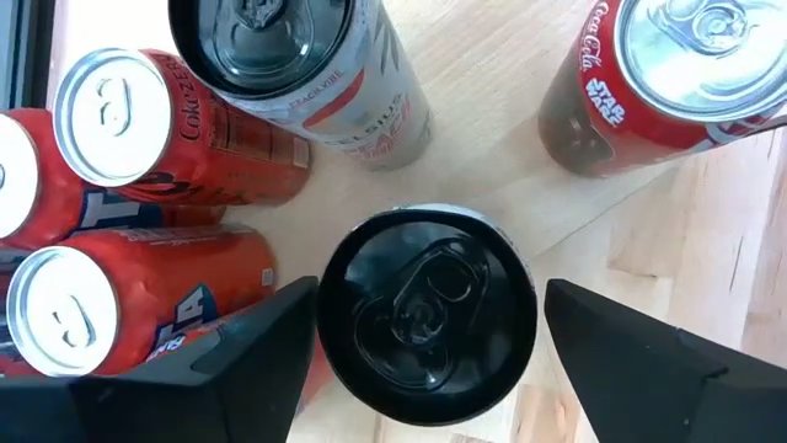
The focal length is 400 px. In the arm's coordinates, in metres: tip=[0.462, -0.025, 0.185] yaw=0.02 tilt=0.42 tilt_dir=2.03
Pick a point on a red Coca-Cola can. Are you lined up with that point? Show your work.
Red Coca-Cola can: pixel (156, 142)
Spot straight below the gripper: (433, 294)
Error right in the image: about -0.106 m
Error up in the image: about 0.052 m
Image right, in the arm's axes = (cos(yaw), sin(yaw)) = (cos(0.02), sin(0.02)) = (1.000, 0.020)
Image up, in the arm's axes = (-sin(yaw), cos(yaw)) = (-0.020, 1.000)
Move = error right * image right + error up * image up = -0.106 * (1.000, 0.020) + 0.052 * (-0.020, 1.000) = (-0.107, 0.050) m
Target = tip + move = (0.462, -0.025) + (-0.107, 0.050) = (0.355, 0.025) m
Length of the move = sqrt((-0.107)^2 + 0.050^2) = 0.118 m
Lined up (within 0.02 m)? 0.118 >= 0.02, so no
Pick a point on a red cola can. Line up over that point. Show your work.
Red cola can: pixel (113, 289)
Spot straight below the gripper: (433, 294)
Error right in the image: about -0.129 m
Error up in the image: about -0.004 m
Image right, in the arm's axes = (cos(yaw), sin(yaw)) = (cos(0.02), sin(0.02)) = (1.000, 0.020)
Image up, in the arm's axes = (-sin(yaw), cos(yaw)) = (-0.020, 1.000)
Move = error right * image right + error up * image up = -0.129 * (1.000, 0.020) + (-0.004) * (-0.020, 1.000) = (-0.129, -0.007) m
Target = tip + move = (0.462, -0.025) + (-0.129, -0.007) = (0.333, -0.032) m
Length of the move = sqrt((-0.129)^2 + (-0.007)^2) = 0.129 m
Lined up before moving (within 0.02 m)? 0.129 >= 0.02, so no
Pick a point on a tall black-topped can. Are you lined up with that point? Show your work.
Tall black-topped can: pixel (301, 59)
Spot straight below the gripper: (433, 294)
Error right in the image: about -0.033 m
Error up in the image: about 0.063 m
Image right, in the arm's axes = (cos(yaw), sin(yaw)) = (cos(0.02), sin(0.02)) = (1.000, 0.020)
Image up, in the arm's axes = (-sin(yaw), cos(yaw)) = (-0.020, 1.000)
Move = error right * image right + error up * image up = -0.033 * (1.000, 0.020) + 0.063 * (-0.020, 1.000) = (-0.034, 0.062) m
Target = tip + move = (0.462, -0.025) + (-0.034, 0.062) = (0.428, 0.037) m
Length of the move = sqrt((-0.034)^2 + 0.062^2) = 0.071 m
Lined up (within 0.02 m)? 0.071 >= 0.02, so no
